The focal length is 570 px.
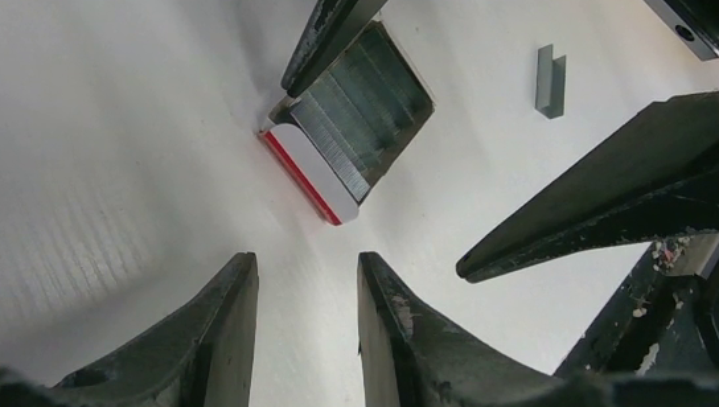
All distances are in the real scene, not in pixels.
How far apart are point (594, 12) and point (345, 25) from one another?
259 millimetres

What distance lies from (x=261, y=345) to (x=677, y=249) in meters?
0.343

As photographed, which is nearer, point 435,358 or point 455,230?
point 435,358

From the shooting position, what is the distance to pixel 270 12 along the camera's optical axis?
0.620 feet

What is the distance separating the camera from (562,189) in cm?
15.5

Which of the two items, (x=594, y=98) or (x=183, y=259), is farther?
(x=594, y=98)

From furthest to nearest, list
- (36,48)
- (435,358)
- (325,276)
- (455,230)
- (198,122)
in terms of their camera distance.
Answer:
(455,230), (325,276), (198,122), (36,48), (435,358)

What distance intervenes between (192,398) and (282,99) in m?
0.123

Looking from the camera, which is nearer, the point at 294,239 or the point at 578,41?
the point at 294,239

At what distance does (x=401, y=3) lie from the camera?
23.5cm

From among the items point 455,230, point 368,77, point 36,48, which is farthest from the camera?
point 455,230

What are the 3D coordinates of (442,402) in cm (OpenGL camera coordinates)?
(0.8, -2.0, -5.8)

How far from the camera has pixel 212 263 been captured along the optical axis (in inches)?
6.32

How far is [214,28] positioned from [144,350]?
4.70 inches

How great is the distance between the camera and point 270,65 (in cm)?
18.5

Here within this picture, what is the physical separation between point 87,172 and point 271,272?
0.061 meters

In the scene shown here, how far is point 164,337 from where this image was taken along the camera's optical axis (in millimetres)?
88

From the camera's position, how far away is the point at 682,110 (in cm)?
14.1

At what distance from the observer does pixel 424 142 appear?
0.753ft

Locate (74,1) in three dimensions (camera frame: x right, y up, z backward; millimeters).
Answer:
(-76, 54, -146)

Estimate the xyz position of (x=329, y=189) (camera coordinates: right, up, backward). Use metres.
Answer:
(-0.010, 0.004, -0.183)

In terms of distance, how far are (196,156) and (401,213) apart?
0.273 ft

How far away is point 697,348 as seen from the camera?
35.4cm
